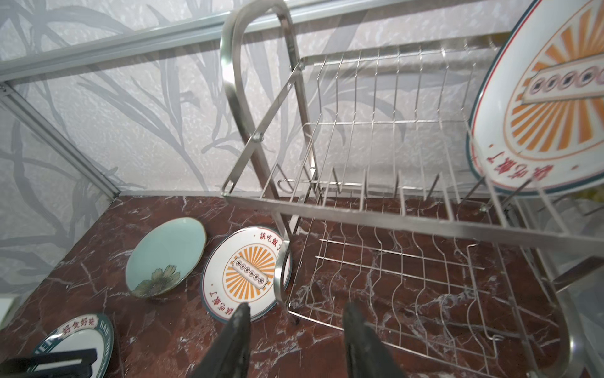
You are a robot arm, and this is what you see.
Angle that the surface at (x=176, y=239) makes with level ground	10 degrees
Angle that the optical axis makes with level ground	45 degrees
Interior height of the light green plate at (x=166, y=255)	1.4 cm
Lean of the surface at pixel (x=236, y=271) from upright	88 degrees
